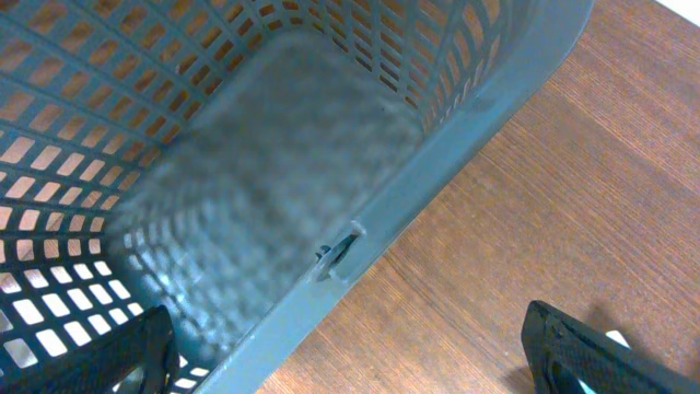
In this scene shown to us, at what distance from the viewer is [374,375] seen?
0.39 meters

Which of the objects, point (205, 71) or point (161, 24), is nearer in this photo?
point (161, 24)

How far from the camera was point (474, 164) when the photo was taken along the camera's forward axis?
0.40 metres

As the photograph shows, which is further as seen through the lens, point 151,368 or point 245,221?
point 245,221

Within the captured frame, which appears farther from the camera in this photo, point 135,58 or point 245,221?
point 245,221

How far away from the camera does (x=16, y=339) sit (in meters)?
0.27

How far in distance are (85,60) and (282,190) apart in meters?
0.20

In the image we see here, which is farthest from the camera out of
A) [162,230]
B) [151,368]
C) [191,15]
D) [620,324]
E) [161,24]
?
[162,230]

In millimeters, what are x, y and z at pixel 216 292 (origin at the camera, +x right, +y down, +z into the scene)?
(-152, 106, 395)

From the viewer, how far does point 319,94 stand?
406mm

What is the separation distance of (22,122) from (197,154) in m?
0.17

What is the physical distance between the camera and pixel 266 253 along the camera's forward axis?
0.39 meters

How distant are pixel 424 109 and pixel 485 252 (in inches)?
6.55

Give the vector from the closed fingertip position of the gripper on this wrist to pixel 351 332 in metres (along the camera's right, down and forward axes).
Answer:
(0.001, 0.116, 0.302)

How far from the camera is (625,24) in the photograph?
1.292 ft

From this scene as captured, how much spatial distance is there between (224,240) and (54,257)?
0.535ft

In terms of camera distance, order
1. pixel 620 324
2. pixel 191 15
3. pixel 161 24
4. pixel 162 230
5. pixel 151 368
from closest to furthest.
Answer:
pixel 151 368 → pixel 161 24 → pixel 191 15 → pixel 620 324 → pixel 162 230

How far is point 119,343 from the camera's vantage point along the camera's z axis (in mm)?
75

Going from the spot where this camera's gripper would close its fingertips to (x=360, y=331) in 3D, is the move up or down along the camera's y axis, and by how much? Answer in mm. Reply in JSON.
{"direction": "down", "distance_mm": 114}

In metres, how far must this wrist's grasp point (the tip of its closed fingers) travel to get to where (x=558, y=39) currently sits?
0.13

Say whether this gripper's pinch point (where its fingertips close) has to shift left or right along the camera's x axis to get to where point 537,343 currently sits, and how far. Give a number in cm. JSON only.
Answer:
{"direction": "right", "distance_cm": 4.7}

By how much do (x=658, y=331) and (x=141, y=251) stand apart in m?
0.56

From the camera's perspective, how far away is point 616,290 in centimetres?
36.2

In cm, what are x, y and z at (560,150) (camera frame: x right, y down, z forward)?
(22.9, -5.2, 38.7)

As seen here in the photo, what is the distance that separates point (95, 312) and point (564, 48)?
41.9cm

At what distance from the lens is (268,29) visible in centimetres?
40.5

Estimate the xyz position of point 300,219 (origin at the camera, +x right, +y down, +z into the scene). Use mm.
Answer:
(-57, 23, 391)
